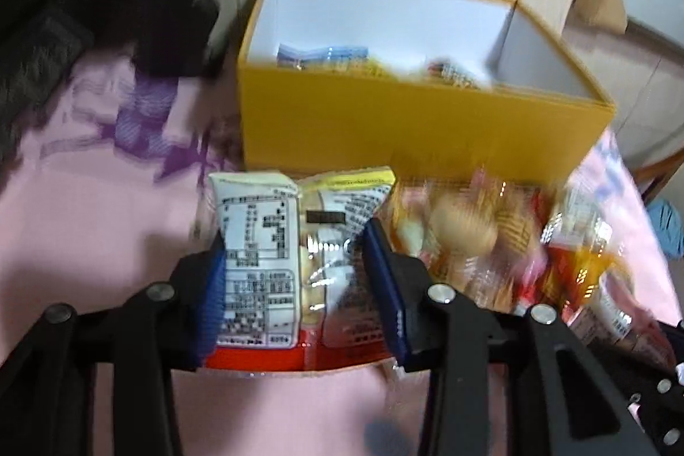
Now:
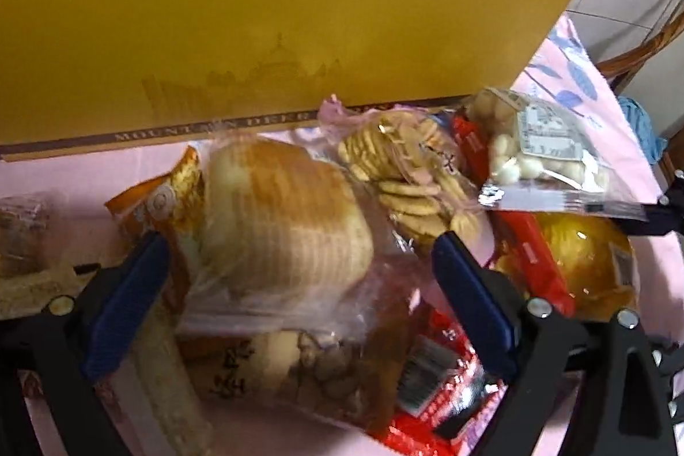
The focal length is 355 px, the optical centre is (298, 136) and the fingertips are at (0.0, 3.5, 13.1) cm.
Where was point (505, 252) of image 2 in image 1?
[552, 264]
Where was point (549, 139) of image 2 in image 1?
[580, 211]
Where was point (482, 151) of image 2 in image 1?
[545, 212]
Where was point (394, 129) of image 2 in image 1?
[506, 190]
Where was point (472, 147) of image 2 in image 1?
[540, 210]
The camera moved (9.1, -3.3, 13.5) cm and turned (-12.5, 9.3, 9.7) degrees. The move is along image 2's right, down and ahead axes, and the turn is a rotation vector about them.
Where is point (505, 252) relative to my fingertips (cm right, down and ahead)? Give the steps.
In image 1: (552, 264)
Lens distortion: too large to triangulate
Depth by eye: about 11.7 cm
Right of the camera: about 8.2 cm
Down from the camera: about 4.6 cm
Offset = (right, down, depth) - fingertips = (8.2, 4.6, 11.7) - (0.0, 3.5, 13.1) = (8.2, 1.1, -1.4) cm
If I closed now, would that point be between the fingertips? no
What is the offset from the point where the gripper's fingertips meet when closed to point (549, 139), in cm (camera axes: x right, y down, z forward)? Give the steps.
In image 1: (580, 211)
Lens distortion: too large to triangulate
Depth by eye: about 12.4 cm
Right of the camera: about 10.7 cm
Down from the camera: about 0.1 cm
Offset = (right, down, depth) - fingertips = (10.7, 0.1, 12.4) - (0.0, 3.5, 13.1) = (10.7, -3.4, -0.7) cm
If I closed now, would that point be between the fingertips? no
